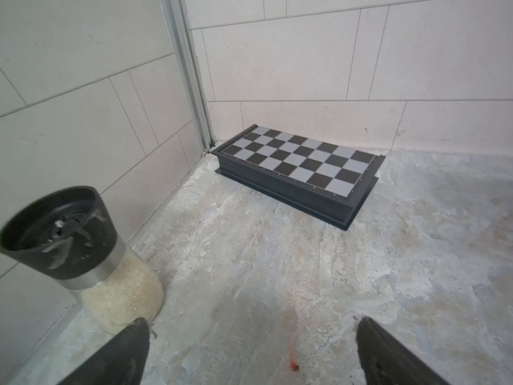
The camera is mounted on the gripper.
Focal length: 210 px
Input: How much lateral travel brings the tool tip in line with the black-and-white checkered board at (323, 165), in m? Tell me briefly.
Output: Should be 0.110 meters right.
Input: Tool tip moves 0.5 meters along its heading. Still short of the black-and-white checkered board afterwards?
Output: no
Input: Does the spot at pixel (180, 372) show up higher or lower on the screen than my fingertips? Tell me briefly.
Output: In the photo, the spot at pixel (180, 372) appears lower than the fingertips.
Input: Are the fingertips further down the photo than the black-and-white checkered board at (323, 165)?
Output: Yes.
